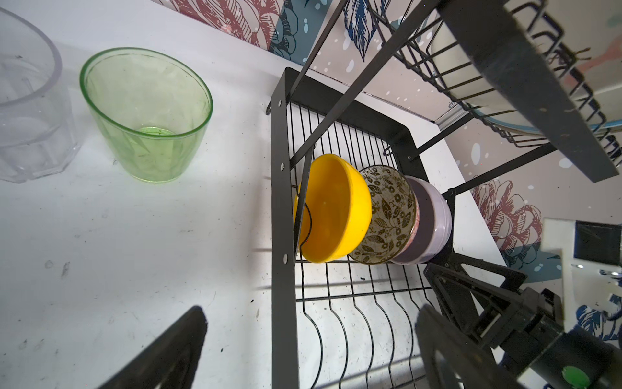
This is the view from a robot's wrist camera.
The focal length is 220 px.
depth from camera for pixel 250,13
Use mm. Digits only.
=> 403
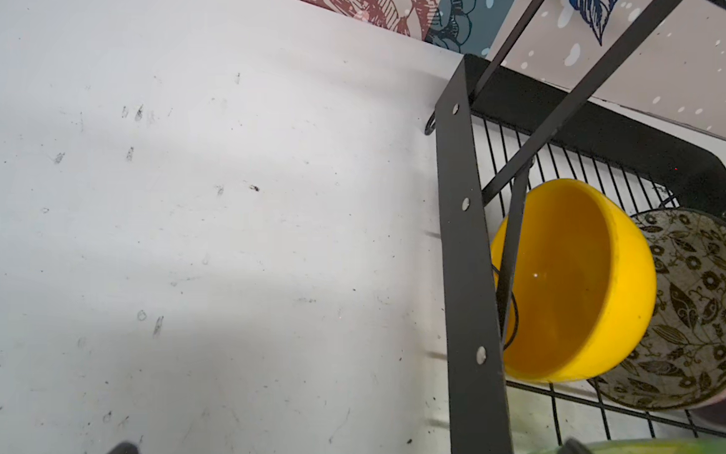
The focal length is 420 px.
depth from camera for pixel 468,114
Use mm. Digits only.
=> 309
